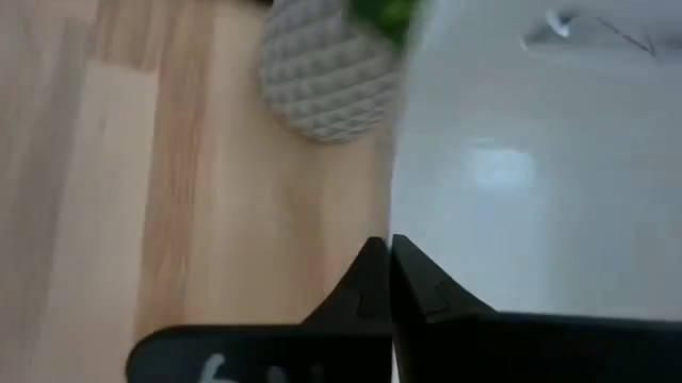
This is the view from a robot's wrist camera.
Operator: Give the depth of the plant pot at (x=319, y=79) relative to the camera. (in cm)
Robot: 25.3cm
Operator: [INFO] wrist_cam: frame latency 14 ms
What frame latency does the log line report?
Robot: The log line reports a frame latency of 14 ms.
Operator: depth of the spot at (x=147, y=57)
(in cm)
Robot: 26.8cm
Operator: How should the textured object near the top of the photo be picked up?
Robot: Gently, keeping it upright
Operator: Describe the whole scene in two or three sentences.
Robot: A wooden surface with light and darker strips fills the left side, and a smooth, shiny white surface fills the right. Near the top is a grey, textured pot-like object with something green beside it. The dark jaws of a gripper show at the bottom, and the picture is rather blurry.
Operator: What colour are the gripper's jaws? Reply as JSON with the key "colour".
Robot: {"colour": "black"}
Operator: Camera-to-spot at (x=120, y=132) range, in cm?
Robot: 24.1cm
